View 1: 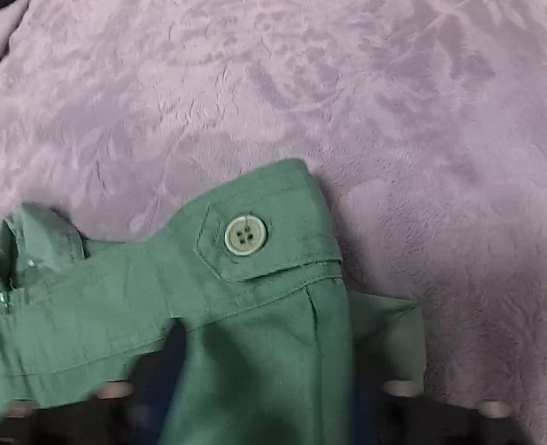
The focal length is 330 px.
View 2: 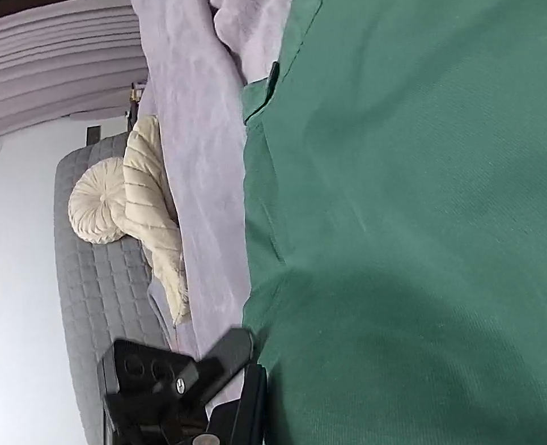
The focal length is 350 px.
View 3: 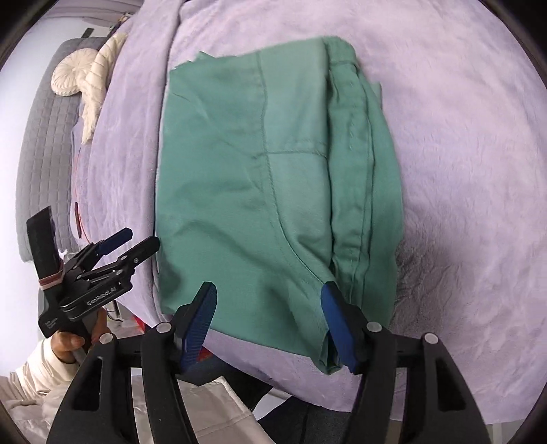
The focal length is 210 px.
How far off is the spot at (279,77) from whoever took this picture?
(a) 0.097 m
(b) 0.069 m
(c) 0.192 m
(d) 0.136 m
d
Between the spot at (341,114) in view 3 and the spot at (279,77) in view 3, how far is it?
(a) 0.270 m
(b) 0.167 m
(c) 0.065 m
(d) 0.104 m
c
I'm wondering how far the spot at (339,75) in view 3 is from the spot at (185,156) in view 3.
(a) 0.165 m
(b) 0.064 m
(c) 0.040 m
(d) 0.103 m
a
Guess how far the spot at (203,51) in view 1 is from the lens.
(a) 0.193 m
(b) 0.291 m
a
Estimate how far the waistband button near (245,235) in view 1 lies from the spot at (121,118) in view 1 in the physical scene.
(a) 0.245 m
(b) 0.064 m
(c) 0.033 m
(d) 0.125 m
d
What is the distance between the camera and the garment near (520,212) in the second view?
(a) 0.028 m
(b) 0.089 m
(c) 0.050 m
b
